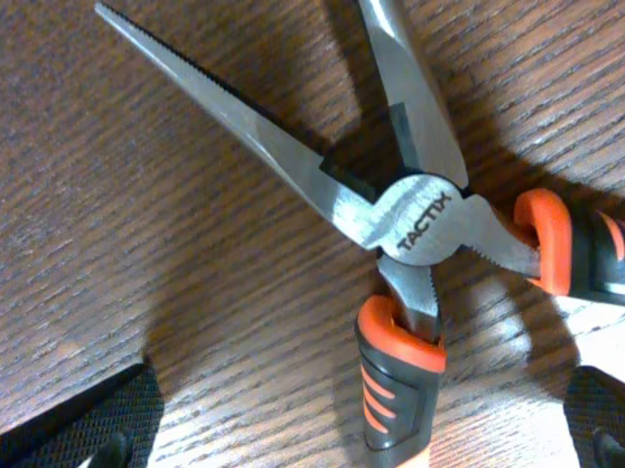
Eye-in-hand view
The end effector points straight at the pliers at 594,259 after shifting 0.039 m right and 0.038 m up.
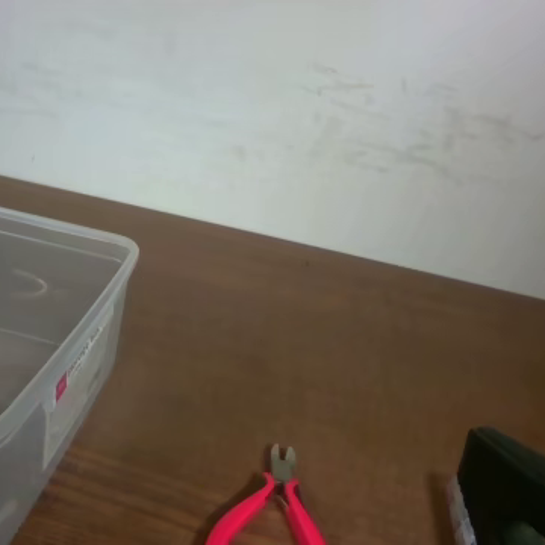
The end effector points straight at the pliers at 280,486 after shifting 0.033 m right and 0.169 m down.
